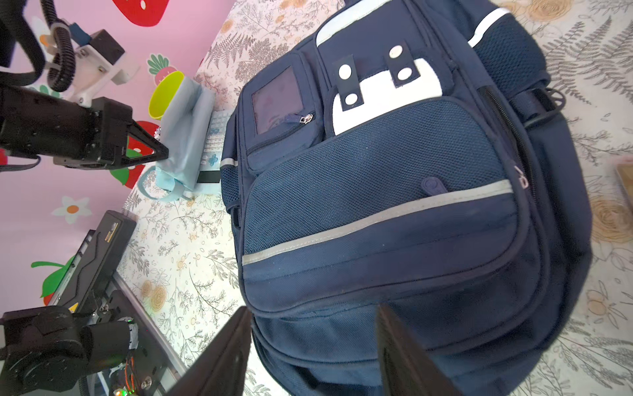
Input: To shove the bag located at (185, 118) toward the middle of the image, which side of it do you press on, right or left?
Output: left
Input: To close the horizontal gap between the zip located at (522, 151) and the gripper by moving only the gripper, should it be shifted right or left?
Output: right
